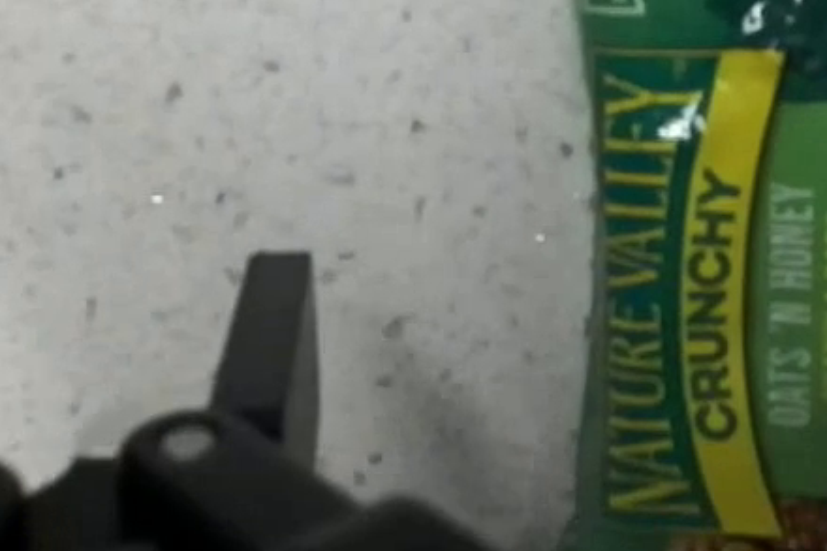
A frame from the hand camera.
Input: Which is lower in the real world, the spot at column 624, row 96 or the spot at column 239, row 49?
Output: The spot at column 239, row 49
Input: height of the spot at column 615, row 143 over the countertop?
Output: 2.5 cm
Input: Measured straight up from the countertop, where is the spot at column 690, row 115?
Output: 2.6 cm
